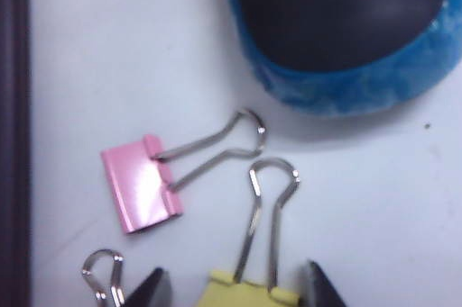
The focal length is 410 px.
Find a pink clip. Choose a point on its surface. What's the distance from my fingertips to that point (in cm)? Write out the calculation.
Where the fingertips would meet: pixel (238, 277), depth ≈ 9.5 cm
Pink clip: pixel (139, 179), depth ≈ 12.0 cm
Ahead = object depth - fingertip depth = 12.0 - 9.5 = 2.5 cm
Right of the fingertips ≈ -3.2 cm
Down from the fingertips ≈ -1.8 cm
Straight-line distance = √(ahead² + right² + down²) = √(2.5² + (-3.2)² + (-1.8)²) = 4.4 cm
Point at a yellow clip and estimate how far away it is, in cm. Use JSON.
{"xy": [231, 303], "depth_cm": 10.5}
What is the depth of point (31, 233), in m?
0.139
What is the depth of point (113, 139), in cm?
13.3
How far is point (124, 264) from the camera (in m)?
0.126
